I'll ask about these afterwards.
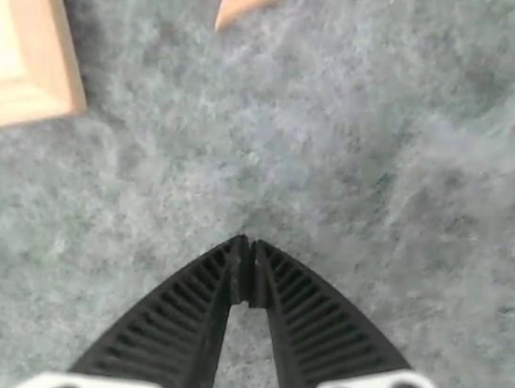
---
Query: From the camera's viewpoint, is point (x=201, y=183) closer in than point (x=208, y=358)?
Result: No
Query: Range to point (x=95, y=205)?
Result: About 0.123 metres
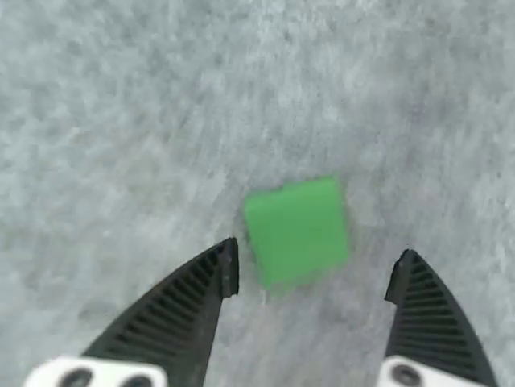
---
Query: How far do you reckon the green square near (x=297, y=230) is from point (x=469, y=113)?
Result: About 0.091 metres
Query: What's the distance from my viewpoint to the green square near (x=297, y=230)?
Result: About 0.142 metres
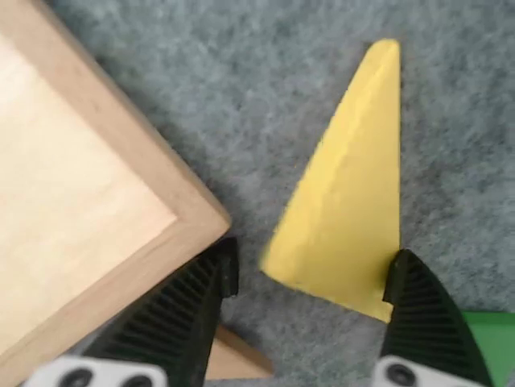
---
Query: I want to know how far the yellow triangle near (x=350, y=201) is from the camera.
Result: About 0.110 metres
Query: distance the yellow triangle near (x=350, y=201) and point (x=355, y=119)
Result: About 0.025 metres
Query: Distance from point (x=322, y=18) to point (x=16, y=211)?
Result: About 0.103 metres
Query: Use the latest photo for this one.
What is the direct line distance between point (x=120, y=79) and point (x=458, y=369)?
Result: About 0.106 metres
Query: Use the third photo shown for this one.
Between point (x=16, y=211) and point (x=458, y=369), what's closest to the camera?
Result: Point (x=458, y=369)
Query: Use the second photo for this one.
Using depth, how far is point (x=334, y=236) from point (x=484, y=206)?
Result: About 0.076 metres
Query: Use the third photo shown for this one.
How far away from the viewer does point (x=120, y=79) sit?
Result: About 0.097 metres
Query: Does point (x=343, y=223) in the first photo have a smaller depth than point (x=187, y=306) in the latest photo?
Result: No
